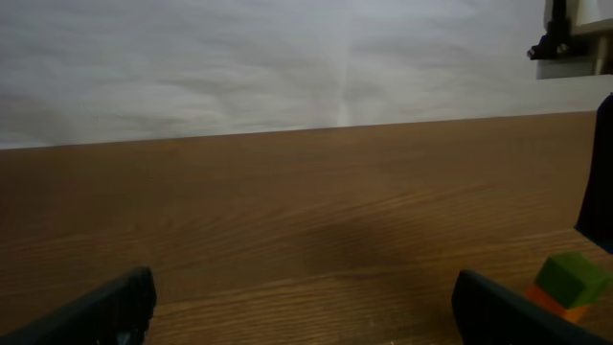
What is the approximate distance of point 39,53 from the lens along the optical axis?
48.1cm

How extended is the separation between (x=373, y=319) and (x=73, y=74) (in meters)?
0.577

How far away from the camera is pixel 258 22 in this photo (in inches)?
21.34

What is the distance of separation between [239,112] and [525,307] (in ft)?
1.955

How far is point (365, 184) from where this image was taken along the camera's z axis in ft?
1.594

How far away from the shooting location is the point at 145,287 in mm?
95

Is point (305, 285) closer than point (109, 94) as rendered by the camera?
Yes

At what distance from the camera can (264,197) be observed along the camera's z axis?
0.445 meters

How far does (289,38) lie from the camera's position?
1.869 feet

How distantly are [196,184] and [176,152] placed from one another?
0.122 meters

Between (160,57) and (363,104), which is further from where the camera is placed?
(363,104)

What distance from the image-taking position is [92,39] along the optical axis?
49.0 centimetres

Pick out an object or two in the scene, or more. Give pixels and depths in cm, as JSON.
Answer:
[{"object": "orange cube", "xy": [551, 299], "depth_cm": 22.5}, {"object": "green cube", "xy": [572, 276], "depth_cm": 21.0}, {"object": "white wall", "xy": [288, 57], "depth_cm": 58.7}]

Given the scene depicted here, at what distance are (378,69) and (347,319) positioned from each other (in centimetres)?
51.5

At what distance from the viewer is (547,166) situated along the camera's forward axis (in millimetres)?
560

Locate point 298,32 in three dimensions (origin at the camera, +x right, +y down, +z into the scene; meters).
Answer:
(-0.002, -0.259, 0.567)

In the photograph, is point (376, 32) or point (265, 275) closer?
point (265, 275)

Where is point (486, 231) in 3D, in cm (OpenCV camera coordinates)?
(24.0, 7.5, 39.6)
